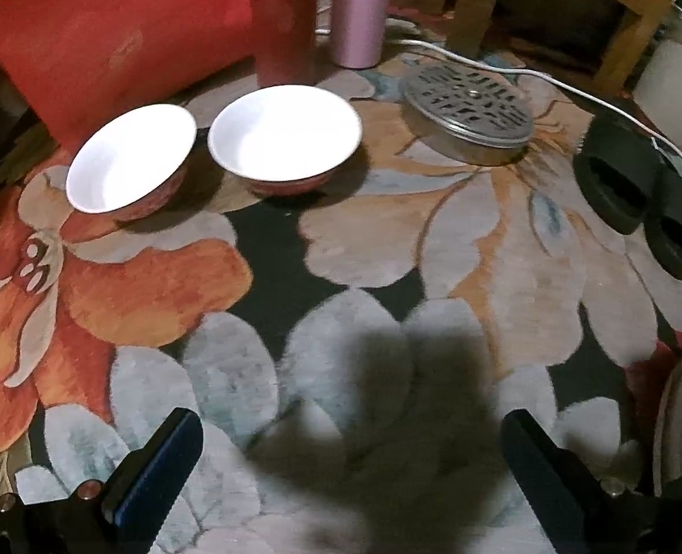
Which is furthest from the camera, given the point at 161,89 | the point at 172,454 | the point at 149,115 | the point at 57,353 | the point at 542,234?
the point at 161,89

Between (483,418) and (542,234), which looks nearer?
(483,418)

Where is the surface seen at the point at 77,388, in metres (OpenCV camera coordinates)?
(-0.189, 0.073, 0.196)

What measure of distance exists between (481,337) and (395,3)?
0.587 metres

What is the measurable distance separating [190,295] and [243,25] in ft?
0.883

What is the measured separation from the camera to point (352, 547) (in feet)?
0.549

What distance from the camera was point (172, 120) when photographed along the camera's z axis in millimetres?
249

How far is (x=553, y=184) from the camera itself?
1.018ft

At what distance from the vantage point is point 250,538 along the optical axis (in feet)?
0.544

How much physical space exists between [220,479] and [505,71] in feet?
1.821

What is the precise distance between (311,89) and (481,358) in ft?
0.803

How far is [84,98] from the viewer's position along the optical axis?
0.812 feet

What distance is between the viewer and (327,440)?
19.7cm

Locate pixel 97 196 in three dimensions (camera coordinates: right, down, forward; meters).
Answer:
(-0.198, -0.070, 0.238)

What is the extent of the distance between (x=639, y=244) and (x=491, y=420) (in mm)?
277

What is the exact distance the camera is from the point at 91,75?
23.2 centimetres

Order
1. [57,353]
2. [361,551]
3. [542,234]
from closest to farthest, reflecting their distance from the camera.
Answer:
1. [361,551]
2. [57,353]
3. [542,234]

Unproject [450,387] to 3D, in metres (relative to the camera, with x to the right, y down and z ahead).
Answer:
(0.070, 0.070, 0.216)

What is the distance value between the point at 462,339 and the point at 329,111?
20.0cm

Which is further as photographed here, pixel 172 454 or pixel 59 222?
pixel 59 222

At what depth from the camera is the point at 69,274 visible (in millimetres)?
234

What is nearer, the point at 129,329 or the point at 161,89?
the point at 129,329

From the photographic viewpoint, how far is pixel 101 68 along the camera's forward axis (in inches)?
9.16
